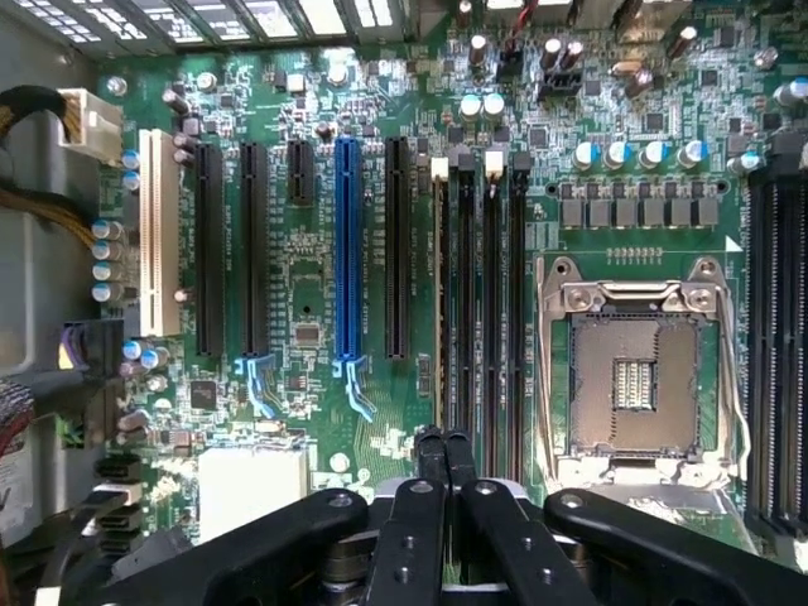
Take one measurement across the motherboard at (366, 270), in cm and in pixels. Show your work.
True size ~ 26.8 cm
Edge pixels: (104, 266), (748, 276)
Apparent size = sqrt((748 - 104)**2 + (276 - 266)**2) = 644 px
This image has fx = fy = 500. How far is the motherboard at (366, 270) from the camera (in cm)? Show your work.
Distance from the camera = focal length * true size / apparent size = 500 * 26.8 / 644 = 20.8 cm
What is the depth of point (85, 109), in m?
0.197
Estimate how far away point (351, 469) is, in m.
0.213
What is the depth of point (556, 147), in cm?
20.2
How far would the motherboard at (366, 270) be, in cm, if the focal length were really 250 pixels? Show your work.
Distance from the camera = focal length * true size / apparent size = 250 * 26.8 / 644 = 10.4 cm
